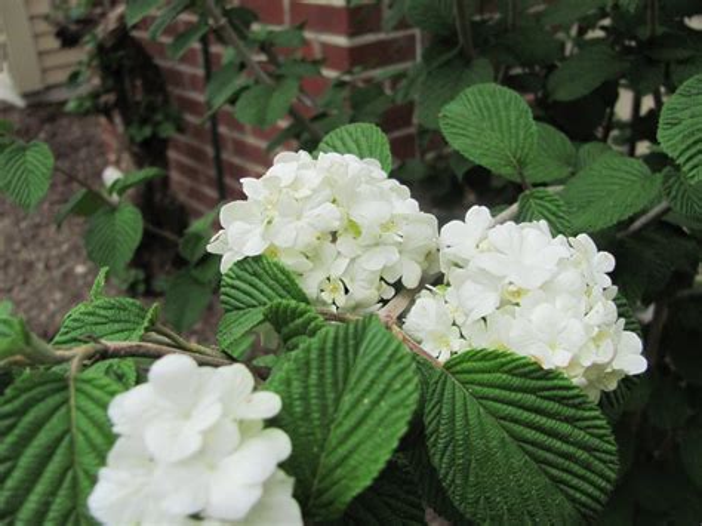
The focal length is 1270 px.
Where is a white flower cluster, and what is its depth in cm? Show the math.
Location: (526, 301)
Edge pixels: (440, 263), (639, 343)
Span in the image = sqrt((639 - 440)^2 + (343 - 263)^2) = 214 px
Actual span ≈ 7.5 cm
Distance = focal length * actual span / span in the image = 1270 * 7.5 / 214 = 44.5 cm
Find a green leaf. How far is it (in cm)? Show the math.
Location: (344, 411)
Edge pixels: (316, 519), (368, 317)
Span in the image = sqrt((368 - 316)^2 + (519 - 317)^2) = 209 px
Actual span ≈ 6.3 cm
Distance = focal length * actual span / span in the image = 1270 * 6.3 / 209 = 38.3 cm
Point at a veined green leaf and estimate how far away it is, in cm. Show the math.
Location: (490, 128)
Edge pixels: (453, 100), (529, 157)
Span in the image = sqrt((529 - 453)^2 + (157 - 100)^2) = 95 px
Actual span ≈ 4.5 cm
Distance = focal length * actual span / span in the image = 1270 * 4.5 / 95 = 60.2 cm
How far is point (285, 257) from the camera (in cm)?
46.3
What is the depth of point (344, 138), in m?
0.566
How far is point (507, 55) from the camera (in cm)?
83.1
